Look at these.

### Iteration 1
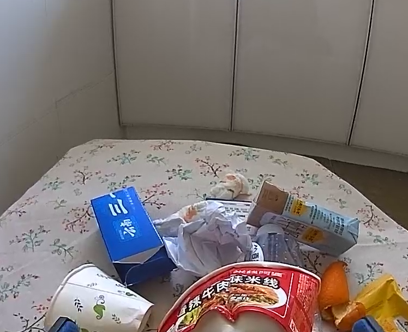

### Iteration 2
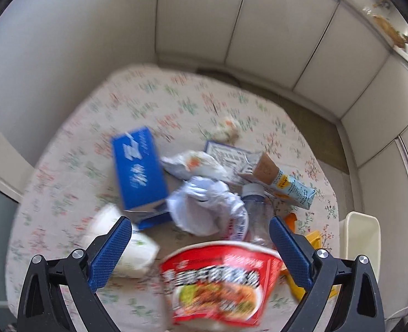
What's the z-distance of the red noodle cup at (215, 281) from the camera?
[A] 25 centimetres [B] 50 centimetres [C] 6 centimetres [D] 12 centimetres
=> [D]
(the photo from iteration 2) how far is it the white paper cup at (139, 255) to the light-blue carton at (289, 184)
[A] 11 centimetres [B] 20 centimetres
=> [B]
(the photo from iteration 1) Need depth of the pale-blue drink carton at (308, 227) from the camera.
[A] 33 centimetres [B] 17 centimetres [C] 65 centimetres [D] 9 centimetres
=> [A]
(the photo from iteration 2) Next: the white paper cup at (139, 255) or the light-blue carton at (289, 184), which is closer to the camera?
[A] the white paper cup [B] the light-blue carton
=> [A]
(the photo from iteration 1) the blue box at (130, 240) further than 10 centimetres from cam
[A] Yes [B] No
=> [A]
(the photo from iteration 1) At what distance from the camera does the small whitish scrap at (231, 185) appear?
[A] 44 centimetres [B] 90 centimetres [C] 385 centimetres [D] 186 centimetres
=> [A]
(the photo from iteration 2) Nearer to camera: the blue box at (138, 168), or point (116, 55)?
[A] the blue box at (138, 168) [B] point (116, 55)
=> [A]
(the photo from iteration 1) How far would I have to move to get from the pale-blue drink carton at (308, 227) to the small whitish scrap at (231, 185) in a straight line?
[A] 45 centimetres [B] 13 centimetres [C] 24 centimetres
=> [B]
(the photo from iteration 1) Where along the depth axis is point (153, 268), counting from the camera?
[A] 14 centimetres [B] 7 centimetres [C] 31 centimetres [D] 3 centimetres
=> [C]
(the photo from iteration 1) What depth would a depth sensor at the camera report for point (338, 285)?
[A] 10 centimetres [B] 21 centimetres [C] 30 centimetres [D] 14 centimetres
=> [C]
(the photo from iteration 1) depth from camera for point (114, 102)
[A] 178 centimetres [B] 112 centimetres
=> [B]
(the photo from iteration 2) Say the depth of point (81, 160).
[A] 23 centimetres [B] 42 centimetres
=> [A]
